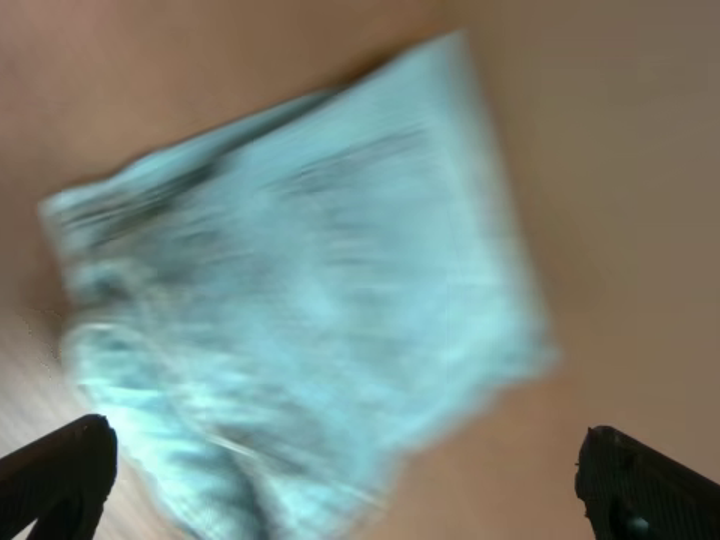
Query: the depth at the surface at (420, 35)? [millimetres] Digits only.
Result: 368
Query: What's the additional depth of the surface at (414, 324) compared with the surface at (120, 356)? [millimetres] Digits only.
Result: 72
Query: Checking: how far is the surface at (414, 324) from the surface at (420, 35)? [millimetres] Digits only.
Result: 222
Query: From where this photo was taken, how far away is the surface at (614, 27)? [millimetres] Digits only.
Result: 269
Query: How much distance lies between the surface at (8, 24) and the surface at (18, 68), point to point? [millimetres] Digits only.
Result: 20
